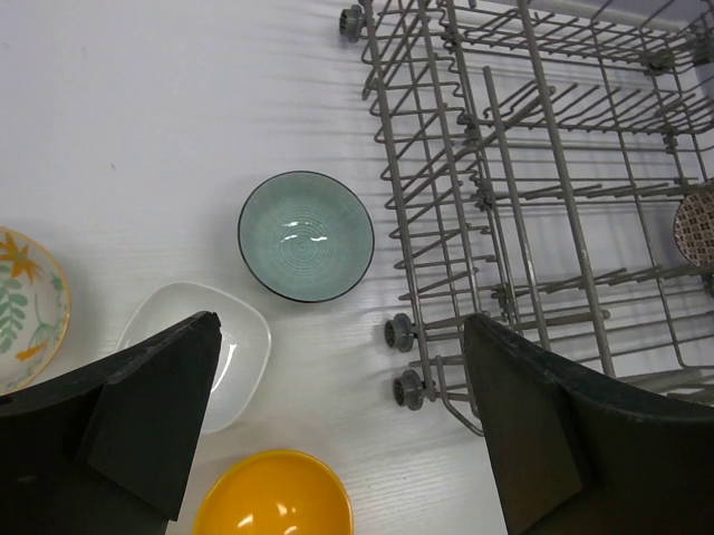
the teal bowl breadth = 113 mm
pixel of the orange-yellow bowl = (275, 507)
pixel of the flower-patterned bowl = (27, 307)
white squarish bowl pixel = (239, 340)
